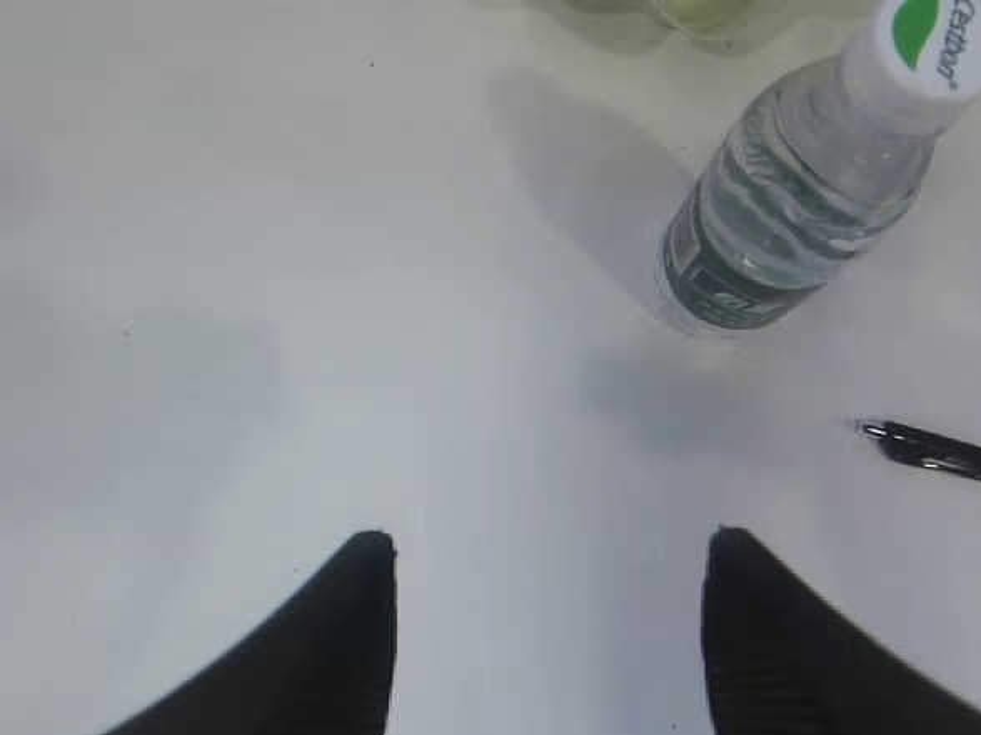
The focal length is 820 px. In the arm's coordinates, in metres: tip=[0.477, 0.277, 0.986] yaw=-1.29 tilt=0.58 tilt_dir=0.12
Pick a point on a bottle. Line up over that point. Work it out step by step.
Bottle: pixel (821, 165)
Spot straight below the gripper: (483, 561)
Offset right in the image ≈ 0.082 m
Offset up in the image ≈ 0.108 m
Image right, in the arm's axes = (cos(yaw), sin(yaw)) = (cos(-1.29), sin(-1.29)) = (0.277, -0.961)
Image up, in the arm's axes = (-sin(yaw), cos(yaw)) = (0.961, 0.277)
Move = offset right × image right + offset up × image up = 0.082 × (0.277, -0.961) + 0.108 × (0.961, 0.277) = (0.127, -0.049) m
Target = tip + move = (0.477, 0.277) + (0.127, -0.049) = (0.604, 0.228) m
Length of the move = √(0.127² + (-0.049)²) = 0.136 m
Already lined up (within 0.02 m)? 0.136 ≥ 0.02, so no
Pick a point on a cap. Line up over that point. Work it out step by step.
Cap: pixel (925, 57)
Spot straight below the gripper: (483, 561)
Offset right in the image ≈ 0.088 m
Offset up in the image ≈ 0.115 m
Image right, in the arm's axes = (cos(yaw), sin(yaw)) = (cos(-1.29), sin(-1.29)) = (0.277, -0.961)
Image up, in the arm's axes = (-sin(yaw), cos(yaw)) = (0.961, 0.277)
Move = offset right × image right + offset up × image up = 0.088 × (0.277, -0.961) + 0.115 × (0.961, 0.277) = (0.135, -0.053) m
Target = tip + move = (0.477, 0.277) + (0.135, -0.053) = (0.612, 0.224) m
Length of the move = √(0.135² + (-0.053)²) = 0.145 m
Already lined up (within 0.02 m)? 0.145 ≥ 0.02, so no
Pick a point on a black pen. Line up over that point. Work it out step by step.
Black pen: pixel (906, 445)
Spot straight below the gripper: (483, 561)
Offset right in the image ≈ 0.176 m
Offset up in the image ≈ 0.049 m
Image right, in the arm's axes = (cos(yaw), sin(yaw)) = (cos(-1.29), sin(-1.29)) = (0.277, -0.961)
Image up, in the arm's axes = (-sin(yaw), cos(yaw)) = (0.961, 0.277)
Move = offset right × image right + offset up × image up = 0.176 × (0.277, -0.961) + 0.049 × (0.961, 0.277) = (0.096, -0.156) m
Target = tip + move = (0.477, 0.277) + (0.096, -0.156) = (0.573, 0.121) m
Length of the move = √(0.096² + (-0.156)²) = 0.183 m
Already lined up (within 0.02 m)? 0.183 ≥ 0.02, so no
